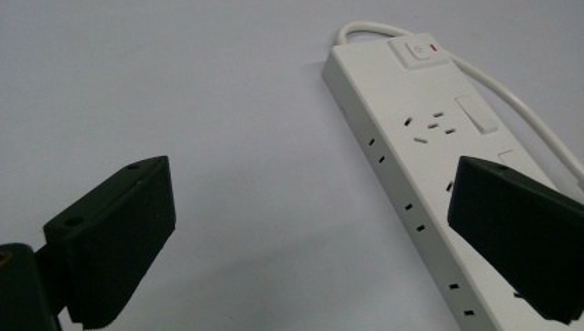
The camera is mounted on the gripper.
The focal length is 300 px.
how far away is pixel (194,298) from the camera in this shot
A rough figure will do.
I'd estimate 14 centimetres.
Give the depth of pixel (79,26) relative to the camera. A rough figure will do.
Somewhere near 20 centimetres.
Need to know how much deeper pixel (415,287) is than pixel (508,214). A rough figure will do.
Something like 8 centimetres.
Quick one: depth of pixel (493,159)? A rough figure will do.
Estimated at 17 centimetres.
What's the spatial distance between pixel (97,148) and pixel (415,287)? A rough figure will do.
Close to 19 centimetres.
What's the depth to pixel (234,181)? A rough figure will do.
17 centimetres.
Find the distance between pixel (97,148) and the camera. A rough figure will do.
The camera is 16 centimetres from pixel (97,148).
